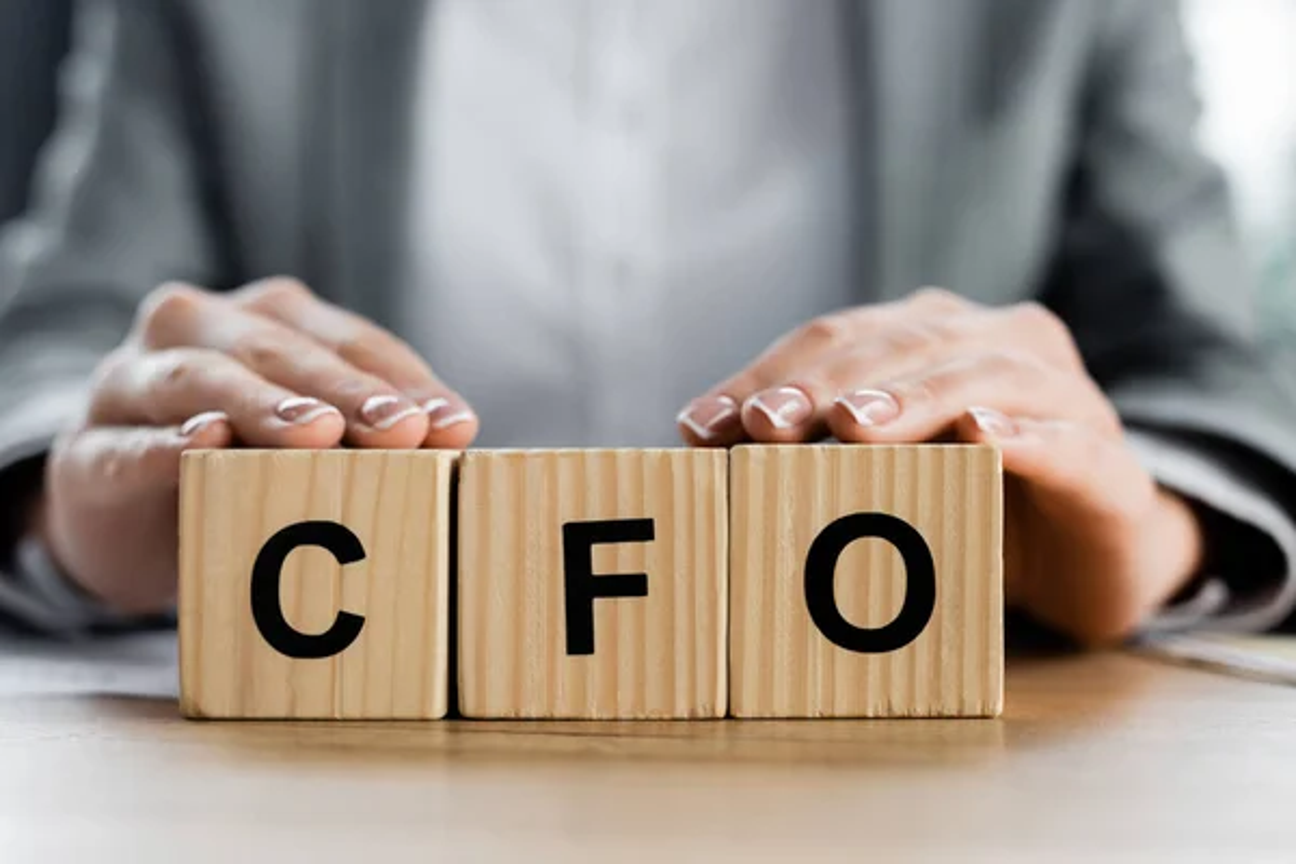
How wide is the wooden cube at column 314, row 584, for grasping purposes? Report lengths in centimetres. 5.4 cm
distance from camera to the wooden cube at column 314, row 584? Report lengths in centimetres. 38.2 cm
